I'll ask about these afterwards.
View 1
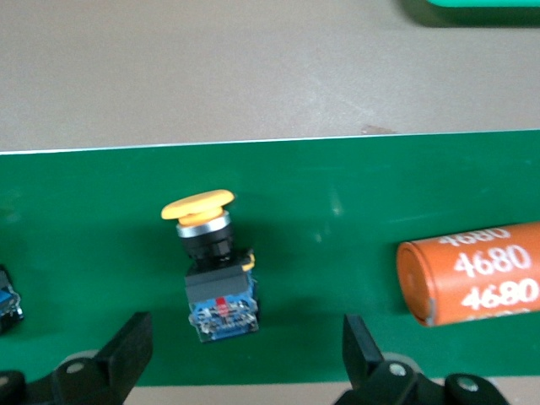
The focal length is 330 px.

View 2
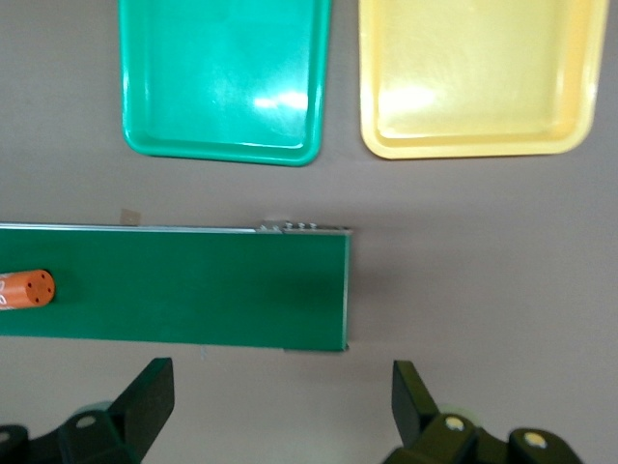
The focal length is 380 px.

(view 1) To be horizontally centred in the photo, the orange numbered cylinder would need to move left.
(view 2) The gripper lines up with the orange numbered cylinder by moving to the left.
